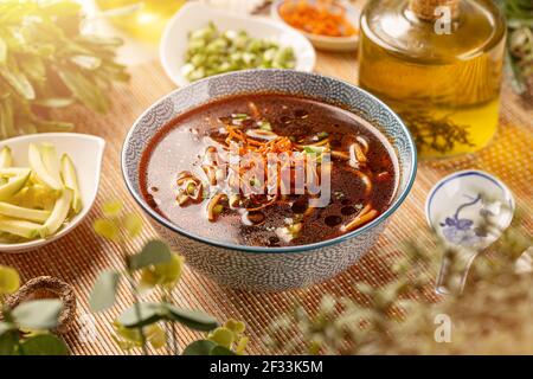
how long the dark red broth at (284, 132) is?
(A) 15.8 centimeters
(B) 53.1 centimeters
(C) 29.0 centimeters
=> (A) 15.8 centimeters
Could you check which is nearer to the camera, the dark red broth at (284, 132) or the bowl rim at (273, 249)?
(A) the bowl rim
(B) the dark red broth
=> (A) the bowl rim
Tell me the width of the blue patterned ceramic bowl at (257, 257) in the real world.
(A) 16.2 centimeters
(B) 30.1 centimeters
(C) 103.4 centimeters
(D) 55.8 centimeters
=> (A) 16.2 centimeters
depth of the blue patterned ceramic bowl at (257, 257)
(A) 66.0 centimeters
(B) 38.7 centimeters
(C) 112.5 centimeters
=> (A) 66.0 centimeters
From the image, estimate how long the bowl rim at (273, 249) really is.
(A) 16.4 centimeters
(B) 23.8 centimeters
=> (A) 16.4 centimeters
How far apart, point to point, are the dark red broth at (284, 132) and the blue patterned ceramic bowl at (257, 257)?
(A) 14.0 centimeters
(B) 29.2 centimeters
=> (A) 14.0 centimeters
